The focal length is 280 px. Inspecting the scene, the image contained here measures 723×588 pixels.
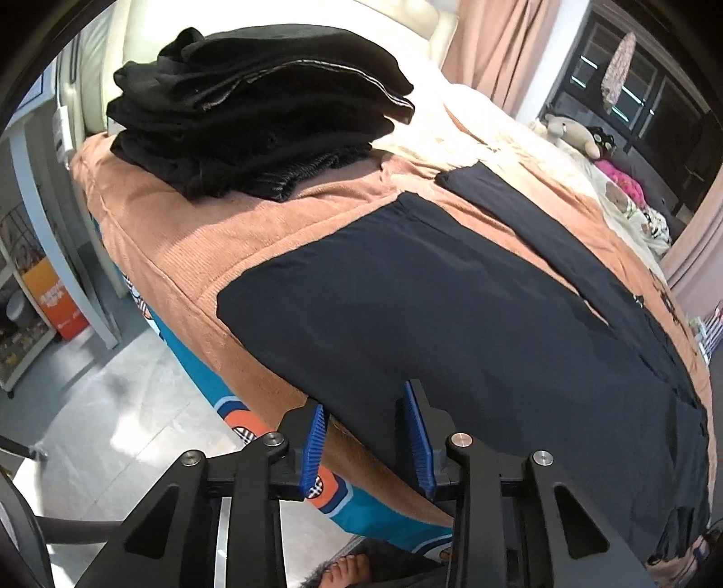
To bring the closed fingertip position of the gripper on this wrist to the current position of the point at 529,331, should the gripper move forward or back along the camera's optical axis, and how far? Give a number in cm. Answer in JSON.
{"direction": "forward", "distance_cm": 4.7}

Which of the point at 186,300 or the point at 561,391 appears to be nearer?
the point at 186,300

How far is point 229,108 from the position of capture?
12.0 centimetres

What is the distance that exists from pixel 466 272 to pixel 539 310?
76 millimetres

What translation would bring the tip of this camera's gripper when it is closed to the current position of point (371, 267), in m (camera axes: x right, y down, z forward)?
(0.005, -0.062, 0.034)

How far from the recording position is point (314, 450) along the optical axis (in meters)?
0.08

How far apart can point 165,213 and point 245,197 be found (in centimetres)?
6.2

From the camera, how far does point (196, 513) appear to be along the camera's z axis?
0.146ft

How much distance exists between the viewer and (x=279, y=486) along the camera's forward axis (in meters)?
0.06

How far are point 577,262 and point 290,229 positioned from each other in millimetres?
397

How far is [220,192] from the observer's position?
0.560 feet

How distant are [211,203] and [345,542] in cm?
54.5

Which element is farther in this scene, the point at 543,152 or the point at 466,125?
the point at 543,152

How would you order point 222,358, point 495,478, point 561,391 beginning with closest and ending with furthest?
point 495,478 < point 222,358 < point 561,391

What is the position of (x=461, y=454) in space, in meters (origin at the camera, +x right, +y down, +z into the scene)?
(0.028, 0.040, 0.069)

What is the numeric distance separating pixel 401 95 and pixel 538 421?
349 mm

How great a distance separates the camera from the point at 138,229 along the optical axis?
138mm

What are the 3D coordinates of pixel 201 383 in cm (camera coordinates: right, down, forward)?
(-16.0, 7.0, 23.7)

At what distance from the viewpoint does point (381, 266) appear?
0.17m

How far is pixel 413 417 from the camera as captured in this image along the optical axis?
0.09 m

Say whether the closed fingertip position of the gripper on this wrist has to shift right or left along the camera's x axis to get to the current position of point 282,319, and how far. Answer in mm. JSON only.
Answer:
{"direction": "left", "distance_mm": 36}

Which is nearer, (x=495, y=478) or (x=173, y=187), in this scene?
(x=495, y=478)

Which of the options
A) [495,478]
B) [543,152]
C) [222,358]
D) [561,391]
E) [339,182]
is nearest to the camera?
[495,478]

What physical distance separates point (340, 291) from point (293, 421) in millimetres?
74

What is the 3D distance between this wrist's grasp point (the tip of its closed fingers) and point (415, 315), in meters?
0.05

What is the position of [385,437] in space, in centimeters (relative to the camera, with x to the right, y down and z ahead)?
(1.0, 5.3, 11.0)

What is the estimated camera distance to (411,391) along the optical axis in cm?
10.7
